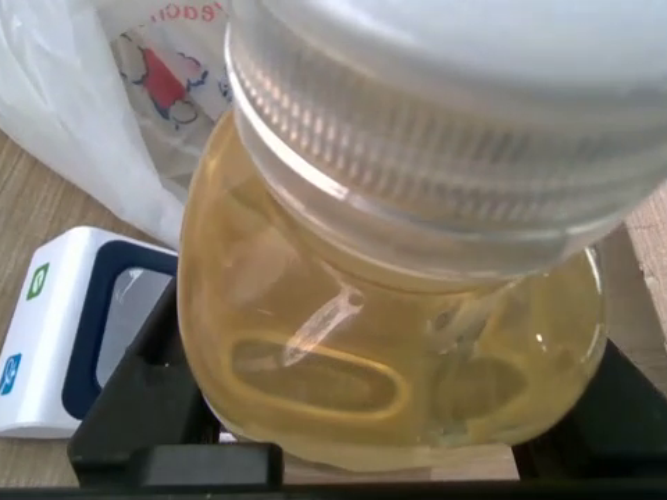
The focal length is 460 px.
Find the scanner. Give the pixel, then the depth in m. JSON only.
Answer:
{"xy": [74, 346], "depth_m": 0.188}

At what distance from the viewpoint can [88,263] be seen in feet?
0.672

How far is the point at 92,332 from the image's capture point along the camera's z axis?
0.196m

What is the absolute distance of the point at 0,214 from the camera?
0.757 ft

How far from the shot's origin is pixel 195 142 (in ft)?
1.132

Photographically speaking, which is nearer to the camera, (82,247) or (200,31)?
(82,247)

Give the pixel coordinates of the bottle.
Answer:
(406, 306)

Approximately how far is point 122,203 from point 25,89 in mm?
70

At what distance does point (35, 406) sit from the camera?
0.586 ft

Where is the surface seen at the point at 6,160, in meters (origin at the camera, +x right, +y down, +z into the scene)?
(-0.182, -0.050, 0.240)

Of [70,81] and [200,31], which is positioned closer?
[70,81]

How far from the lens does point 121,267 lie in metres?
0.216

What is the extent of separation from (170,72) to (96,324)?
0.225 meters

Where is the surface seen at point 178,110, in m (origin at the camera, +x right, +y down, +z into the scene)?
(-0.121, -0.110, 0.348)

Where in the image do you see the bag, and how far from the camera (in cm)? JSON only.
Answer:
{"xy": [88, 113], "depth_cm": 21.1}

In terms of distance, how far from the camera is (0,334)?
0.214 meters

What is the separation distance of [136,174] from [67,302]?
74 millimetres

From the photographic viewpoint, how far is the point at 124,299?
0.211m
